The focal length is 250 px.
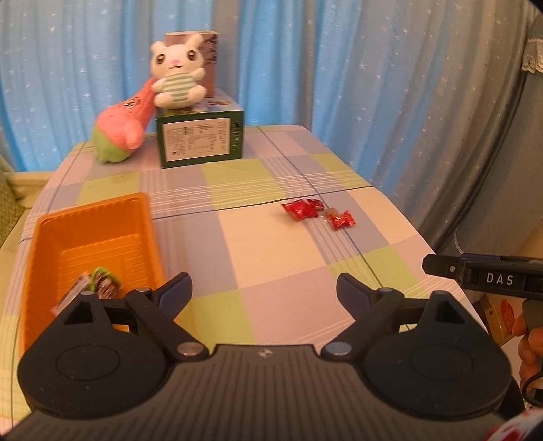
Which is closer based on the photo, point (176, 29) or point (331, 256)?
point (331, 256)

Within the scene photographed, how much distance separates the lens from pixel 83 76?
666 millimetres

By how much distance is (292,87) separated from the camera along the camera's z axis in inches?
32.10

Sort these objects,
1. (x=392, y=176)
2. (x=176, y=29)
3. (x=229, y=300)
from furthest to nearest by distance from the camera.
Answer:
(x=392, y=176) > (x=176, y=29) > (x=229, y=300)

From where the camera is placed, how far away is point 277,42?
738 millimetres

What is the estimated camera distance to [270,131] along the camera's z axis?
79.2 centimetres

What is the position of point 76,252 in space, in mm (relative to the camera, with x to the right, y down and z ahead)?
(-326, 66, 345)

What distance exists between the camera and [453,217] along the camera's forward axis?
114.3 centimetres

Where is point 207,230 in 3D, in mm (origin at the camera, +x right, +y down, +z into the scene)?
(-100, 27, 430)

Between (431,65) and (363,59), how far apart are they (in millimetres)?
305

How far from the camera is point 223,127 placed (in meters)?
0.557

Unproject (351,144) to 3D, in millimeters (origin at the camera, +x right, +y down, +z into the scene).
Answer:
(349, -284, 960)

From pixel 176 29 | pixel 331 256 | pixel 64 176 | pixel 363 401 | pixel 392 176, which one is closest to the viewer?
pixel 363 401

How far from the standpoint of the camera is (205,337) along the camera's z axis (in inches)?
11.27

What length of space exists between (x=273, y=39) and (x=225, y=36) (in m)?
0.200

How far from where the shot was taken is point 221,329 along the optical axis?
0.975ft

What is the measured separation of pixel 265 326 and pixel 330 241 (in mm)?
202

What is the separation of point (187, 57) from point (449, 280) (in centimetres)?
71.3

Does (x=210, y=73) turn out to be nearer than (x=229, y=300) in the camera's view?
No

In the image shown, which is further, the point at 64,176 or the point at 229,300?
the point at 64,176

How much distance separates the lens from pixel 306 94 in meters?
0.783

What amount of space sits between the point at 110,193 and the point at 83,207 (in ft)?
0.464

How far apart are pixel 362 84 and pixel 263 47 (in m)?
0.386
